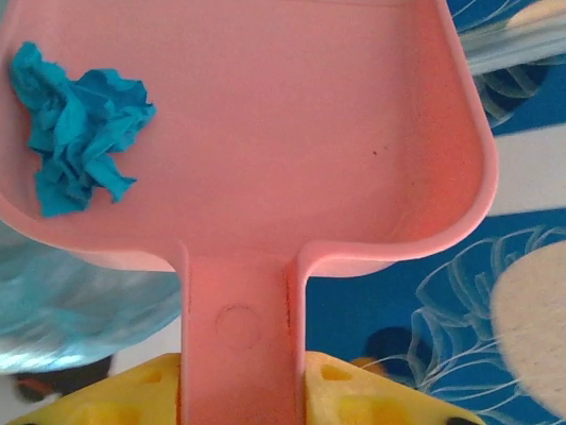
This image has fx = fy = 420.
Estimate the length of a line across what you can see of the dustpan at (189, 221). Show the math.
Actual size ≈ 11.2 cm
Edges: (5, 221), (481, 221)
Apparent size = 481 - 5 = 476 px
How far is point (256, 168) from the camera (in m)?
0.141
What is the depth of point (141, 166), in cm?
13.8
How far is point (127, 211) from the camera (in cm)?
13.3
